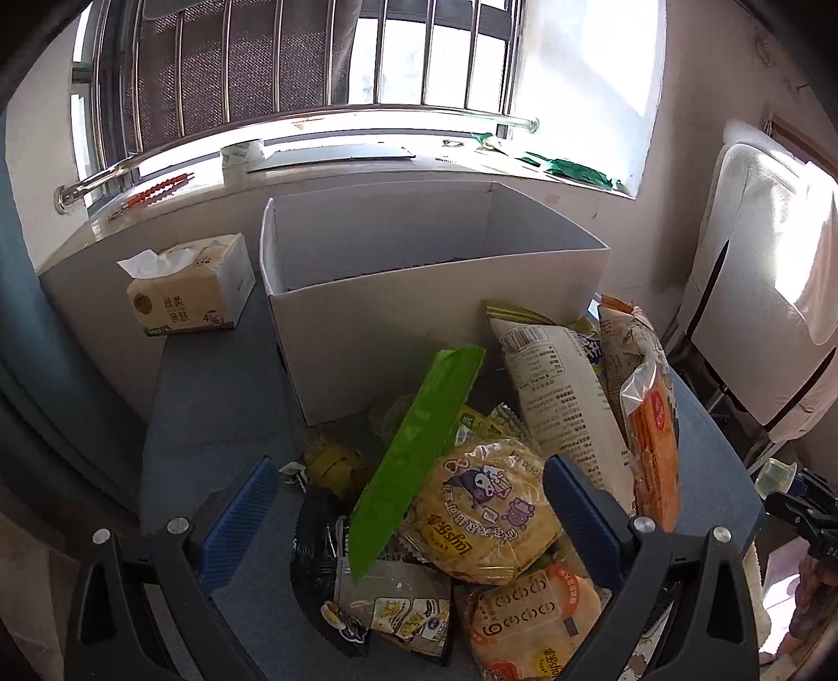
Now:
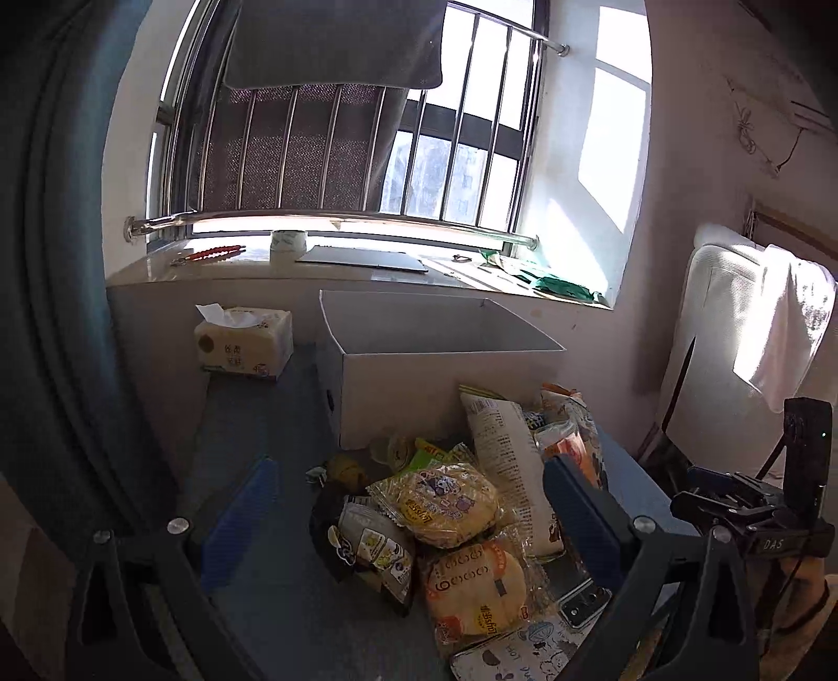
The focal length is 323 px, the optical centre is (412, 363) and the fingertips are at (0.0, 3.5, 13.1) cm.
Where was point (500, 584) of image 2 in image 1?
[571, 624]
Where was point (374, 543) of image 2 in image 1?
[394, 612]
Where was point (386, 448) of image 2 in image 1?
[387, 414]
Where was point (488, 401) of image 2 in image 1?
[534, 330]
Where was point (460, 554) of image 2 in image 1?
[516, 587]
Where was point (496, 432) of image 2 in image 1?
[552, 384]
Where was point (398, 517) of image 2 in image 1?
[419, 547]
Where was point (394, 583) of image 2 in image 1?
[427, 645]
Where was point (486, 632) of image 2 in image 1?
[549, 675]
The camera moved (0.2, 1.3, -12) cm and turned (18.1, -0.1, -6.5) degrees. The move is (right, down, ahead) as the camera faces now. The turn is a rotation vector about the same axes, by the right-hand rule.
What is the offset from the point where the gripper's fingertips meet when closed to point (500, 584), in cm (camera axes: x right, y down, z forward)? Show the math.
Match in image 1: (571, 624)
Lens distortion: too large to triangulate
Depth by eye ≈ 18.0 cm
Right of the camera ≈ 6.1 cm
Down from the camera ≈ 15.4 cm
Offset = (right, down, depth) - fingertips = (6.1, 15.4, 18.0) - (0.0, 3.5, 13.1) = (6.1, 11.9, 4.9) cm
Between the fingers? no
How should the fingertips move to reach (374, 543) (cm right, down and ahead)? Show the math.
Match in image 1: (394, 612)
Lens distortion: too large to triangulate
Depth by eye ≈ 19.4 cm
Right of the camera ≈ -2.6 cm
Down from the camera ≈ 12.2 cm
Offset = (right, down, depth) - fingertips = (-2.6, 12.2, 19.4) - (0.0, 3.5, 13.1) = (-2.6, 8.7, 6.3) cm
Between the fingers? no
